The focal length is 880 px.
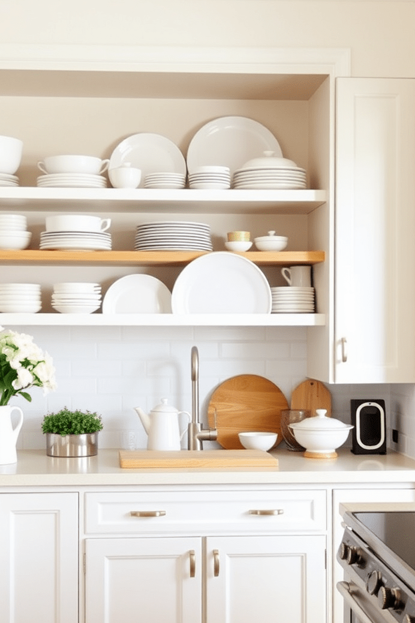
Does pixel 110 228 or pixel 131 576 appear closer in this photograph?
pixel 131 576

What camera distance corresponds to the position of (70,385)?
3573mm

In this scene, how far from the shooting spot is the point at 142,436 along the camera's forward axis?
141 inches

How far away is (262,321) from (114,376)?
0.69 m

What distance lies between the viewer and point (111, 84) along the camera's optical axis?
3.41 metres

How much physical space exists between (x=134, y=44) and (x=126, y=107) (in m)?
0.41

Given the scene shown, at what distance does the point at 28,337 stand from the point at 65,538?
70 centimetres

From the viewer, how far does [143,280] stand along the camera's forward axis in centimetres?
349

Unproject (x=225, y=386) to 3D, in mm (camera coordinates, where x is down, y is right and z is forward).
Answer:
(309, 73, 3617)

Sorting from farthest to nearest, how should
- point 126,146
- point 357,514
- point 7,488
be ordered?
point 126,146 → point 7,488 → point 357,514

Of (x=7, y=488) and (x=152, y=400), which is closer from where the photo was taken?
(x=7, y=488)

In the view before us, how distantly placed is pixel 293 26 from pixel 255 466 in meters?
1.62

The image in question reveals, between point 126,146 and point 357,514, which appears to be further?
point 126,146

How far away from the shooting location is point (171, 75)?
3293mm

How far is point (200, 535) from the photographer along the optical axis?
3023 mm

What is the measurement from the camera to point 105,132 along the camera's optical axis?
142 inches

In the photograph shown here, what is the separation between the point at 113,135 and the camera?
360cm

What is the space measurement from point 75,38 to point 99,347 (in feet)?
3.93

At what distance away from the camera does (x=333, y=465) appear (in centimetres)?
318

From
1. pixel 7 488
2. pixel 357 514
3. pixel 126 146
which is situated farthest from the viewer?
pixel 126 146

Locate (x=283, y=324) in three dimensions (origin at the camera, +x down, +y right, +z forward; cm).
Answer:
(5, 29, 333)

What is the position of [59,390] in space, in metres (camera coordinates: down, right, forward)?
(0.32, -0.61, 3.57)

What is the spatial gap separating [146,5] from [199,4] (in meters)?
0.19
